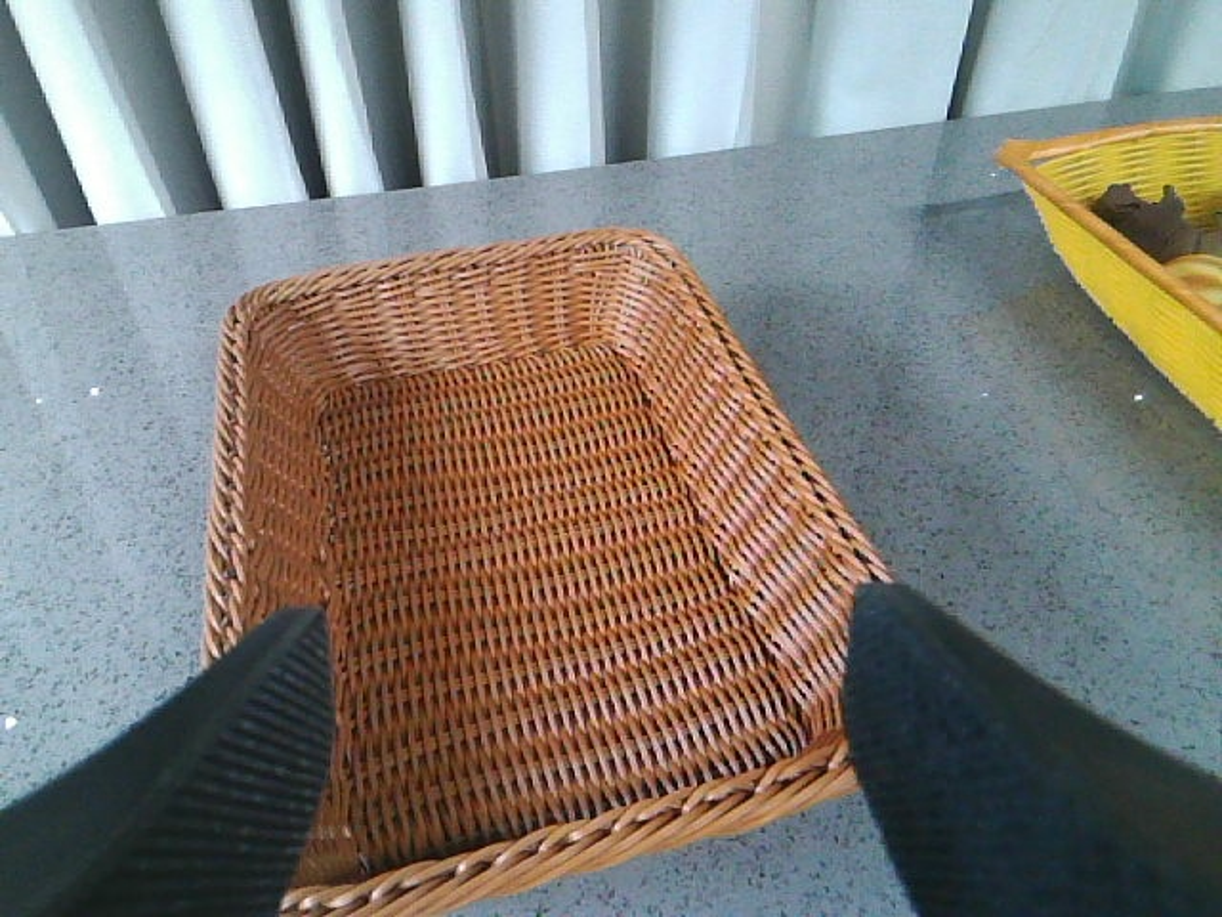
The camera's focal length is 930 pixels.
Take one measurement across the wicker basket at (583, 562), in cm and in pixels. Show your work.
Actual size: about 24.0 cm
Edges: (205, 638), (820, 472)
Size in the image = sqrt((820 - 205)^2 + (638 - 472)^2) = 637 px
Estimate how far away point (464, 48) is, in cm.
65.8
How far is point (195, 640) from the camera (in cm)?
40.4
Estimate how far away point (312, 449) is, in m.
0.47
